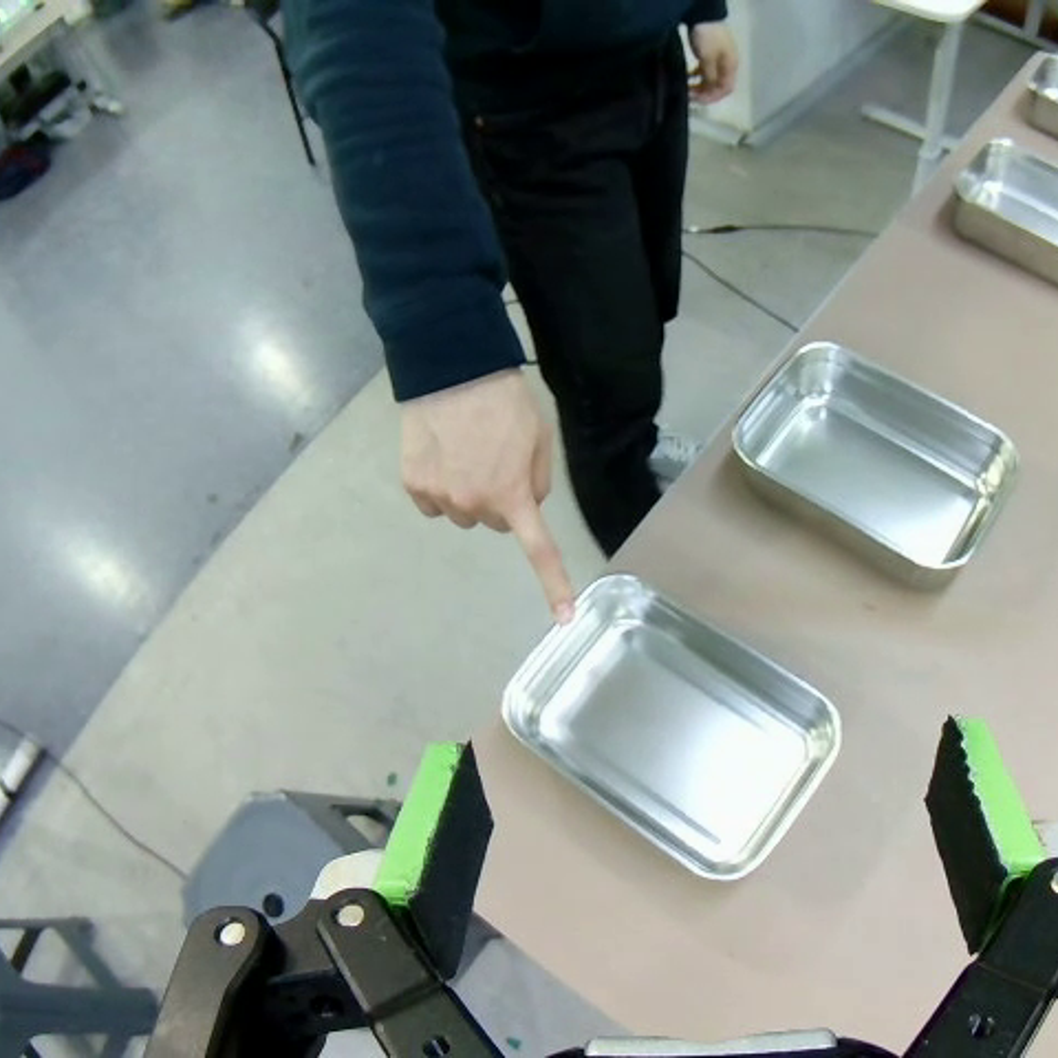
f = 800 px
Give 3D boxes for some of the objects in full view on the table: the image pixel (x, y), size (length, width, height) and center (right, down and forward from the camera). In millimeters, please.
1. rectangular metal tray: [702, 743]; [185, 128, 47]; [88, 124, 479] mm
2. rectangular metal tray: [904, 474]; [188, 145, 57]; [239, -45, 527] mm

